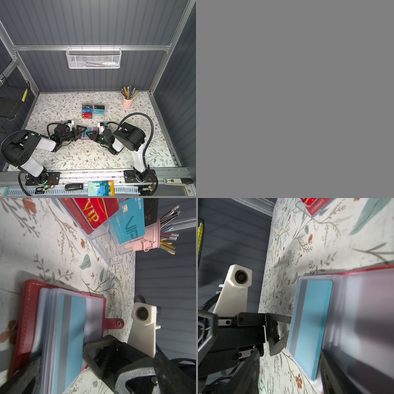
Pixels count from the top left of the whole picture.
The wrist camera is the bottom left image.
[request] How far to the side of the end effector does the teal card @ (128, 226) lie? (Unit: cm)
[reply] 5.8 cm right.
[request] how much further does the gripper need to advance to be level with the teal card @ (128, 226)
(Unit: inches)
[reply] 6.9 in.
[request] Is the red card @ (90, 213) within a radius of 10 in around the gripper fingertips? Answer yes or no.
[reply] Yes.
